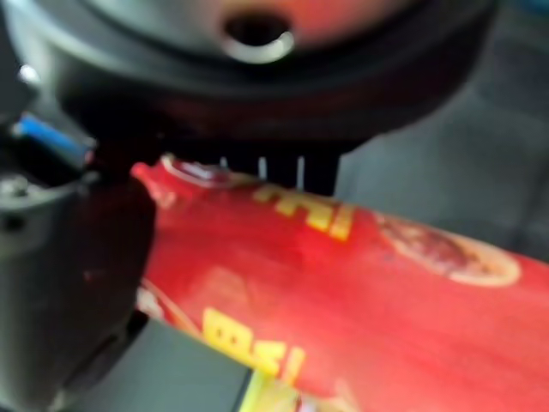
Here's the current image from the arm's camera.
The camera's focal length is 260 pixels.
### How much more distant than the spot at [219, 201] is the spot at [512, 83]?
7.1 in

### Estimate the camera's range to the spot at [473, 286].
2.6 in

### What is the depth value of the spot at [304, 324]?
2.7 in

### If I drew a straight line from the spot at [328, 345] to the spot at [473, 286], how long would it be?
1.6 in

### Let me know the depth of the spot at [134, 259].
2.8 in

